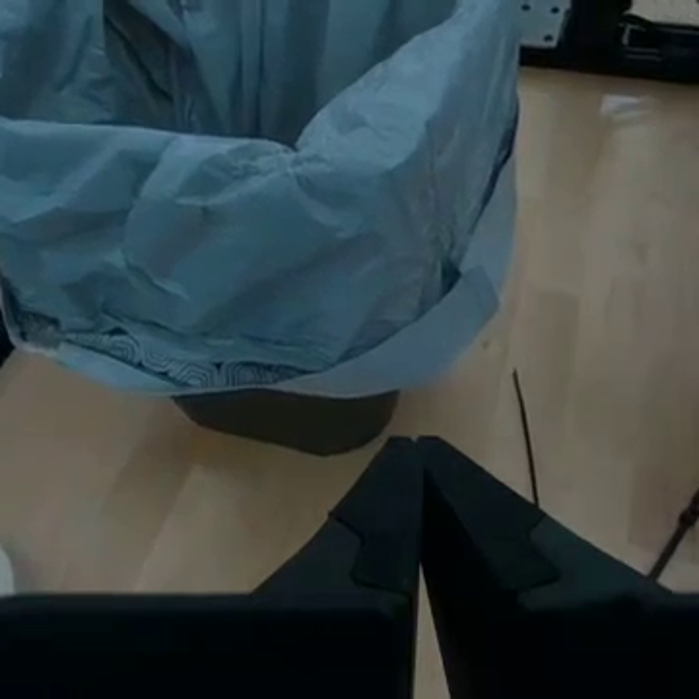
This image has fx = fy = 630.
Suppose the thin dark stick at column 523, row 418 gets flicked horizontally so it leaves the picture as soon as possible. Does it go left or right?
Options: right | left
right
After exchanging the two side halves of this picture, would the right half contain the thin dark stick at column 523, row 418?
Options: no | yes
no
